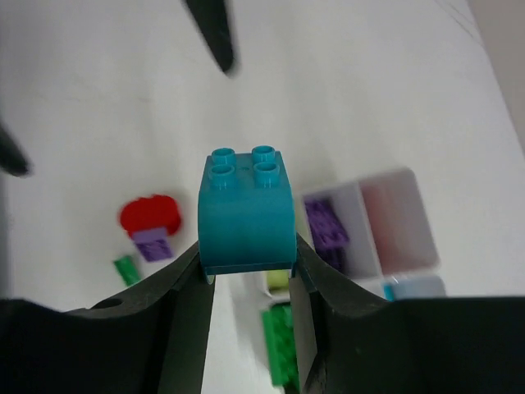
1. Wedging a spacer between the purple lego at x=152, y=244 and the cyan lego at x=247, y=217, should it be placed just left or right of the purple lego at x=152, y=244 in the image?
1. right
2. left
1
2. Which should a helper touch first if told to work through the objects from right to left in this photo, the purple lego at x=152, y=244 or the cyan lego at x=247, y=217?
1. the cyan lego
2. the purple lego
1
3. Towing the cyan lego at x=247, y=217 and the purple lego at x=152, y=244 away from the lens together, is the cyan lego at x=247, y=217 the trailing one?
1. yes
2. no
1
